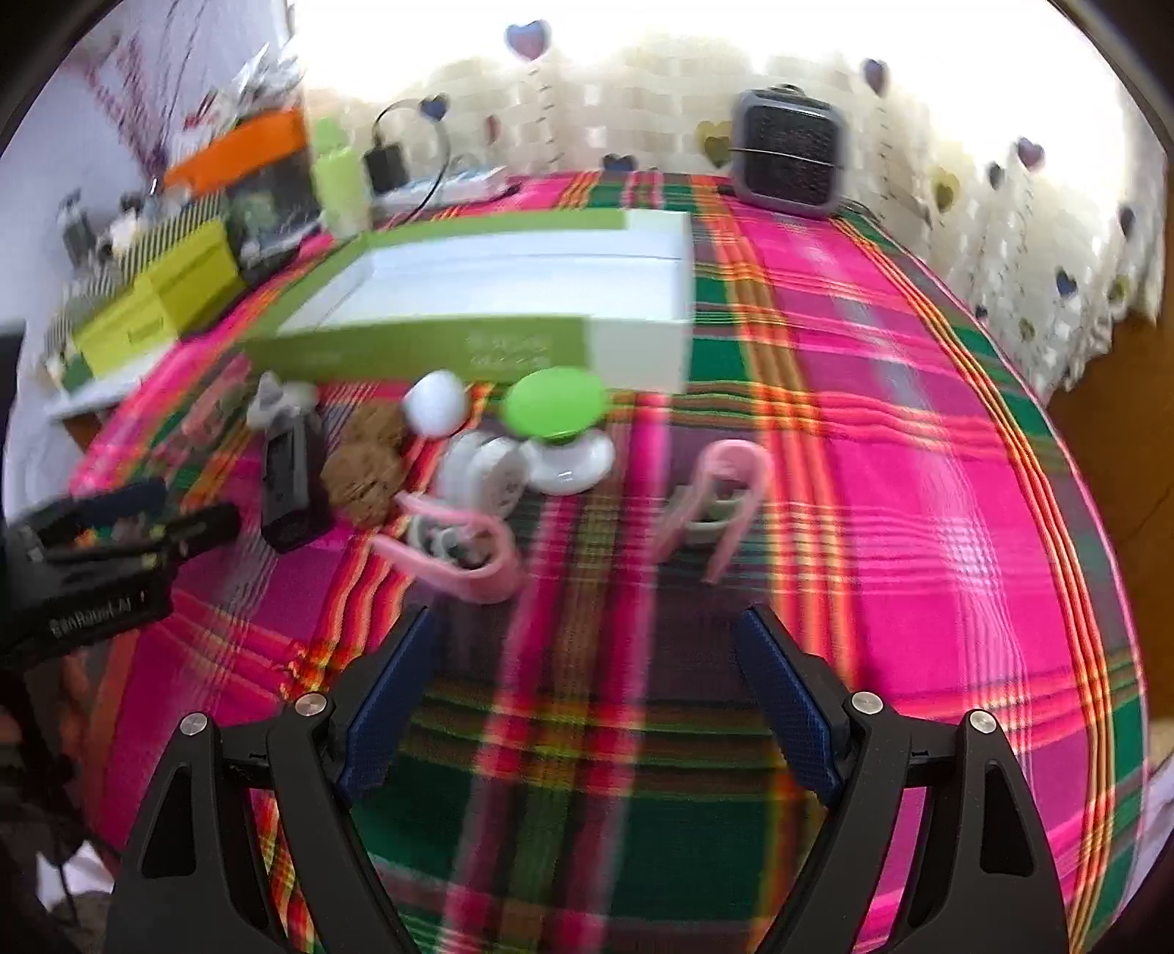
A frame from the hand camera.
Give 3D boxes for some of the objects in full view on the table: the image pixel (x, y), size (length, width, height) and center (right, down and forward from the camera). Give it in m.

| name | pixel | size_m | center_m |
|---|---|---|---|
| pink plastic clip | [497, 580] | [0.044, 0.023, 0.017] | [-0.040, 0.025, 0.129] |

